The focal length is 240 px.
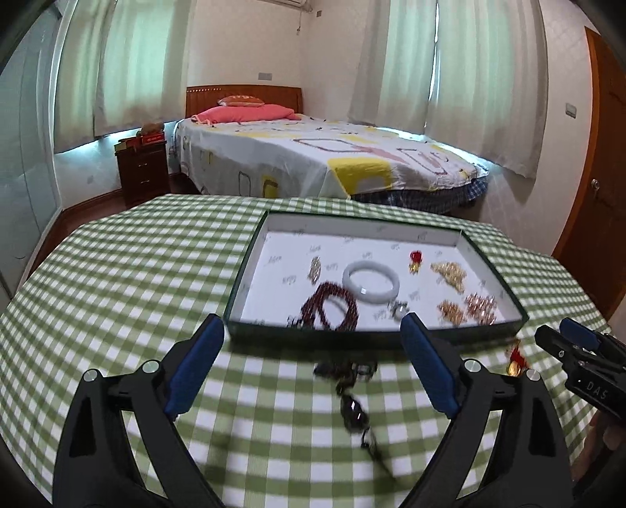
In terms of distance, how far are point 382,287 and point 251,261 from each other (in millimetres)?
156

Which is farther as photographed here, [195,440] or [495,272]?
[495,272]

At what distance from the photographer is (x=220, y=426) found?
13.2cm

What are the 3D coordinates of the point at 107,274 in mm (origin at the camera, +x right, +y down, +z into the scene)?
(-286, 31, 243)

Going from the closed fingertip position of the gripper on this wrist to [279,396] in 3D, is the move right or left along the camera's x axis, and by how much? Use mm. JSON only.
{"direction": "left", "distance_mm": 26}

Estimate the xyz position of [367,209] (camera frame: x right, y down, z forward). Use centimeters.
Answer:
(11.8, -9.4, 51.1)

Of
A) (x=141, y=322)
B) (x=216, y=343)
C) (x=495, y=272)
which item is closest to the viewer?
(x=216, y=343)

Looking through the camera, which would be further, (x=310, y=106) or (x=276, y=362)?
(x=310, y=106)

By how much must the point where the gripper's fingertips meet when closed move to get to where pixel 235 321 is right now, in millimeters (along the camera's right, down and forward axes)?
(-61, 20, 47)

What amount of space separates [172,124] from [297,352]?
2.364m

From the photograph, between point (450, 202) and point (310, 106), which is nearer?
point (450, 202)

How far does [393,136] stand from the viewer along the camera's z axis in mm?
1465

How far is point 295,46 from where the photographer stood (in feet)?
6.828

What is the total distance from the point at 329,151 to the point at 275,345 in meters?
0.558

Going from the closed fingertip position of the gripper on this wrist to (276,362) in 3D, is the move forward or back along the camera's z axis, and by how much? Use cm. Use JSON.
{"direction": "forward", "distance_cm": 5.8}

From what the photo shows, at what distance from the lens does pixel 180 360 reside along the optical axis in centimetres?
7.1

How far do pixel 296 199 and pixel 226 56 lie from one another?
2434mm

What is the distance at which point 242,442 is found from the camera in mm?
125

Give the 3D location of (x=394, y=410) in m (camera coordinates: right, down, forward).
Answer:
(0.065, 0.126, 0.154)

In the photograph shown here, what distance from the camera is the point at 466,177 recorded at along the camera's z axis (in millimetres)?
1097

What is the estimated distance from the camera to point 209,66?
1.698 meters

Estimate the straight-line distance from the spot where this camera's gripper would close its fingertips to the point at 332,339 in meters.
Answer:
0.069

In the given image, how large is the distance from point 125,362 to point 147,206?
0.439 meters

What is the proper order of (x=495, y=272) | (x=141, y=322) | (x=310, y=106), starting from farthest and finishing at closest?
(x=310, y=106) → (x=495, y=272) → (x=141, y=322)

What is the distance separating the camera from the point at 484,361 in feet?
0.613

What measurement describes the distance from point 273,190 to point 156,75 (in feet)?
6.630

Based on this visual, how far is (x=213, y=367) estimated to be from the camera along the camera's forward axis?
0.175 meters
